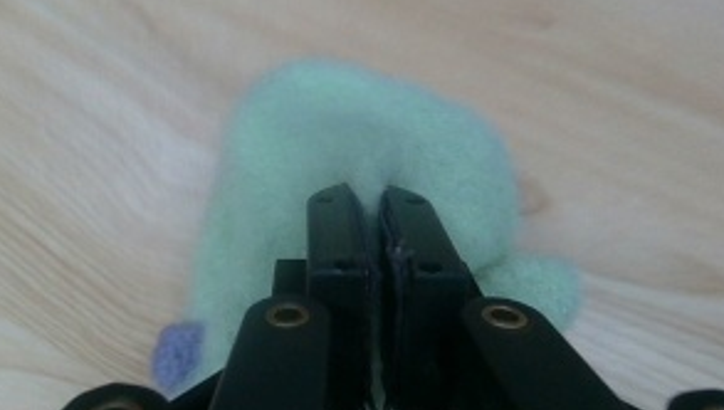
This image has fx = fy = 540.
Quick one: depth of point (169, 11)?
a. 0.161 m
b. 0.026 m
c. 0.047 m
d. 0.087 m

a

Point (670, 60) and the glove at (344, 146): which is further from the camera?
a. point (670, 60)
b. the glove at (344, 146)

a

Could you tell me how far apart point (641, 43) and point (169, 11) really are?
a. 0.151 m
b. 0.273 m
c. 0.496 m
d. 0.900 m

a

